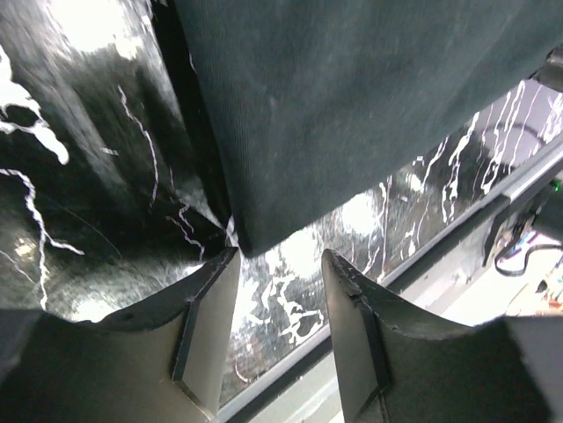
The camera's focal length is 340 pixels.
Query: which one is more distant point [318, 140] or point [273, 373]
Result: Point [273, 373]
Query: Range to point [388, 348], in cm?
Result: About 6.3 cm
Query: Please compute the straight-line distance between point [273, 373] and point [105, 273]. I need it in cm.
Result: About 15.2 cm
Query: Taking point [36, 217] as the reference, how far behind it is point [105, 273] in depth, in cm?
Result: About 2.2 cm
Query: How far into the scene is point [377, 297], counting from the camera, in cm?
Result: About 9.2 cm
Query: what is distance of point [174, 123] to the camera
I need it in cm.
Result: About 11.0 cm
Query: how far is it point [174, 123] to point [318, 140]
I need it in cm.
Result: About 5.9 cm
